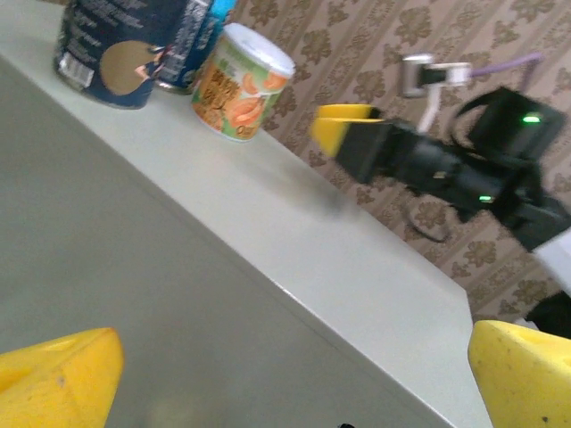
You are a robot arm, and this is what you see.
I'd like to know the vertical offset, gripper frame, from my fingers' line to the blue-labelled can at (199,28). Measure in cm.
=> 8.7 up
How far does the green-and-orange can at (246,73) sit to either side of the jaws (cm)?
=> 4.0 left
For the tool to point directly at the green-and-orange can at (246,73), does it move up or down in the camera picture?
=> up
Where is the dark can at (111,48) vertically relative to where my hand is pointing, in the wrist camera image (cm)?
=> 7.1 up
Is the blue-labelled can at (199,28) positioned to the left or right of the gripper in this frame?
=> left
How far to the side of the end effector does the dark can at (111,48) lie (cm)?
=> 12.7 left
